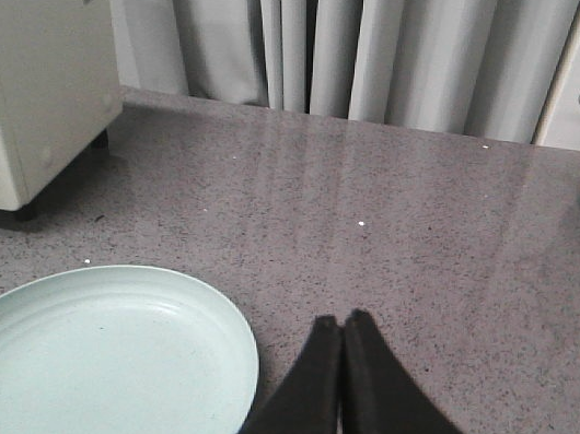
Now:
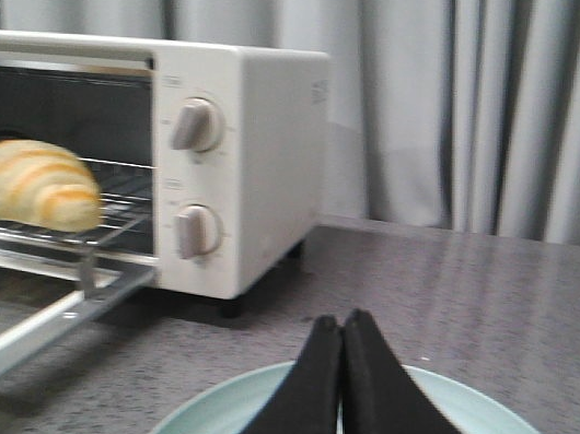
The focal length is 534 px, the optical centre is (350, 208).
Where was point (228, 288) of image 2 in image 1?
[10, 201]
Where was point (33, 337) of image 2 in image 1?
out of view
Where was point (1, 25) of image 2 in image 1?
out of view
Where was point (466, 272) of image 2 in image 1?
[262, 157]
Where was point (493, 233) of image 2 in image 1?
[307, 111]
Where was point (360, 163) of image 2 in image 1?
[172, 38]
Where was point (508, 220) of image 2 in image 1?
[317, 97]
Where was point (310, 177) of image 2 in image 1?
[98, 75]
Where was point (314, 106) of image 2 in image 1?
[89, 5]
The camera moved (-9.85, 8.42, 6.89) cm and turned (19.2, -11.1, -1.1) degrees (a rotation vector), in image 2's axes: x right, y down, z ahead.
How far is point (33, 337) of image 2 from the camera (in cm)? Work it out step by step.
Same point in image 1: out of view, so can't triangulate
Estimated depth ~ 31.1 cm
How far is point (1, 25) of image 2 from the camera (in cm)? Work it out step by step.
Same point in image 1: out of view, so can't triangulate
Estimated depth ~ 76.2 cm
